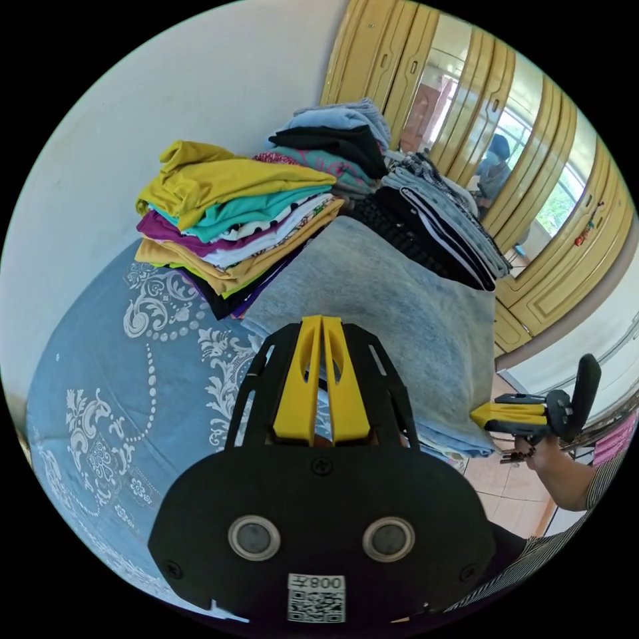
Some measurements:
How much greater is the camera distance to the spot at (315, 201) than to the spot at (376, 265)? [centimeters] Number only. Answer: 9.4
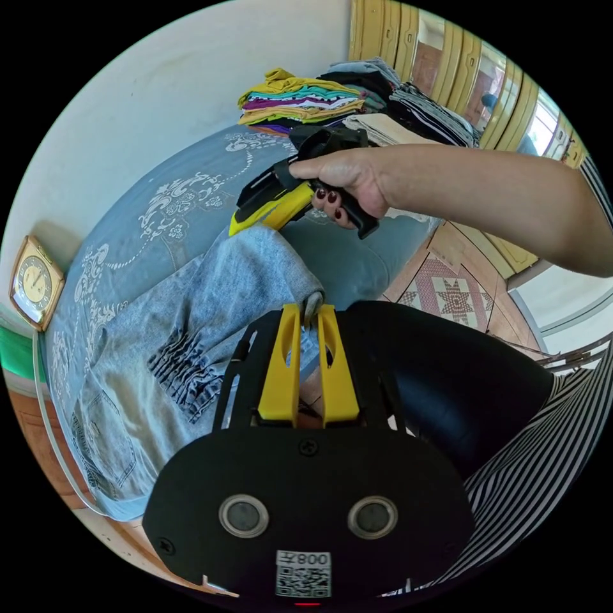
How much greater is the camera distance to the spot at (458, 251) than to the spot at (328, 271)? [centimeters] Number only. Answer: 90.2
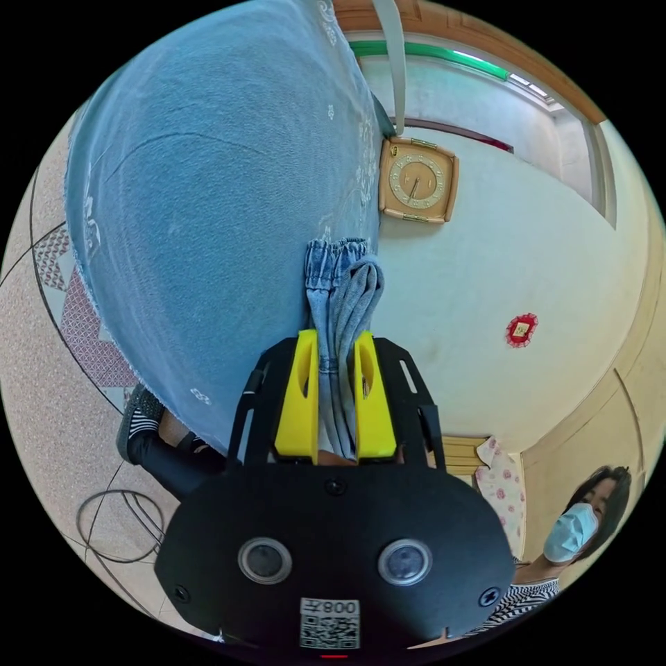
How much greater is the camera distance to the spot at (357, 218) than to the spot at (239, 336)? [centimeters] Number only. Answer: 35.8
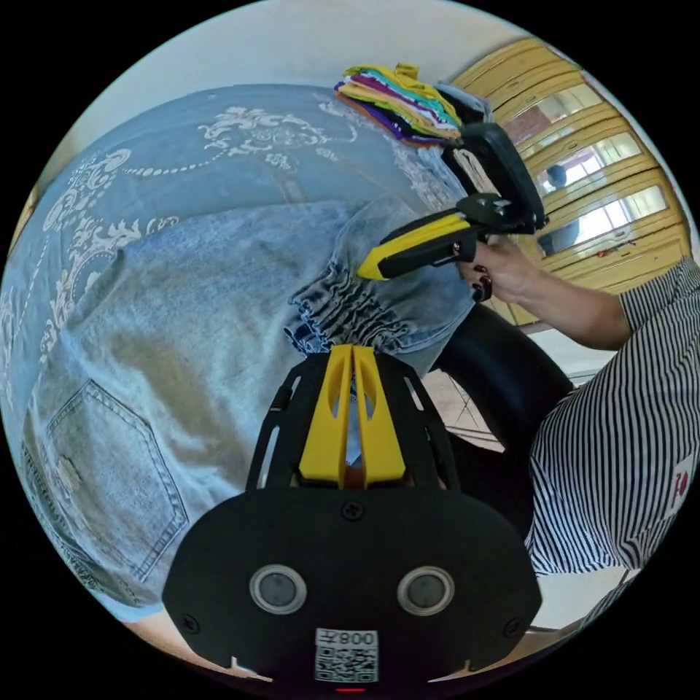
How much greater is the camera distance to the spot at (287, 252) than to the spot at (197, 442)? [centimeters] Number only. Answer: 9.3
